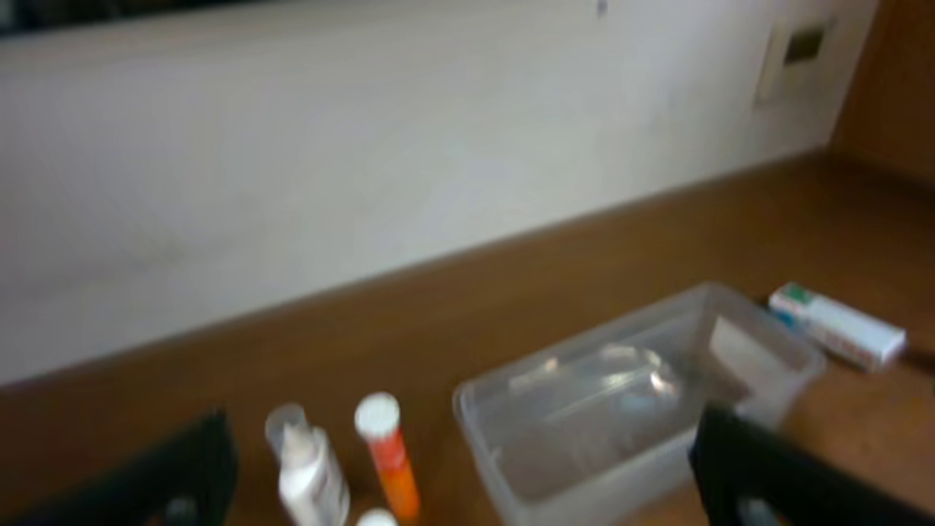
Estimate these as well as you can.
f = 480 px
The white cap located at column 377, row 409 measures 35mm across.
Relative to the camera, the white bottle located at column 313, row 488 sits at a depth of 370mm.
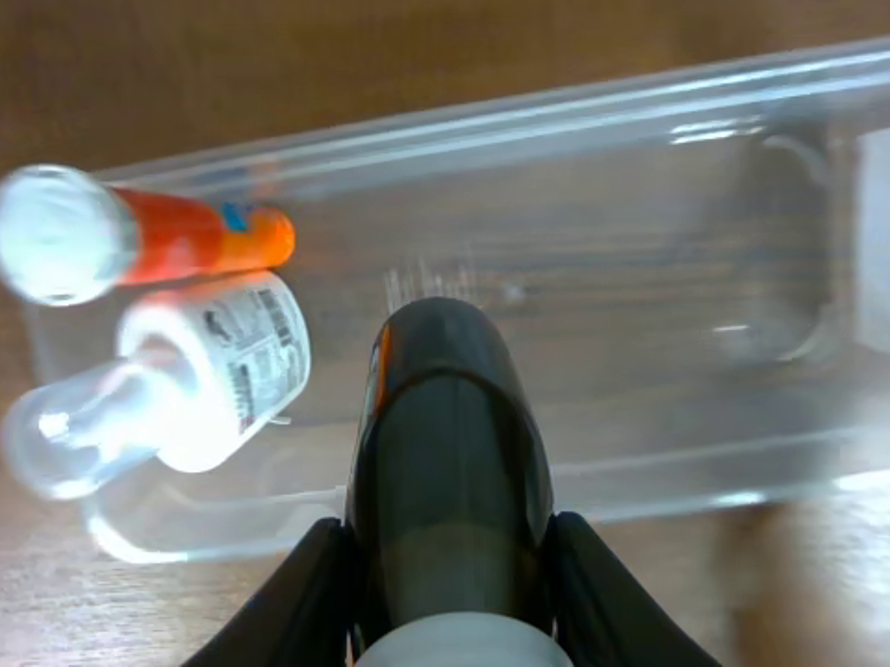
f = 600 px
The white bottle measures 53mm across.
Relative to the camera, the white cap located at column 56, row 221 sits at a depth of 144mm.
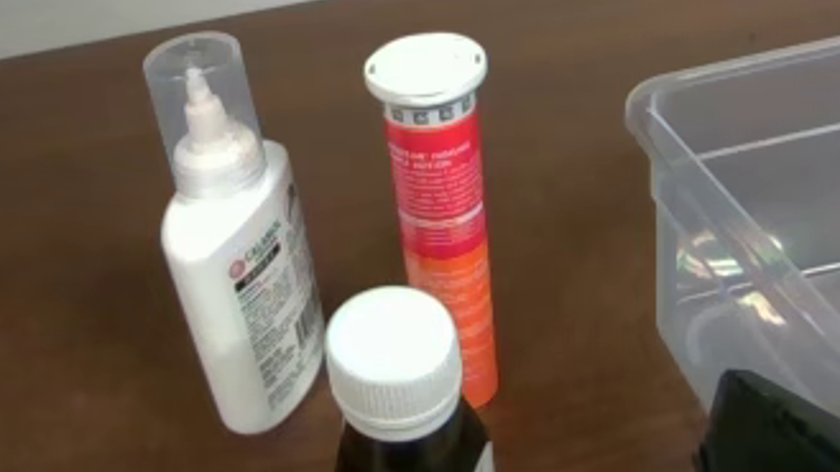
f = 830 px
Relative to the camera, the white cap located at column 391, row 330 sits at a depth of 184mm.
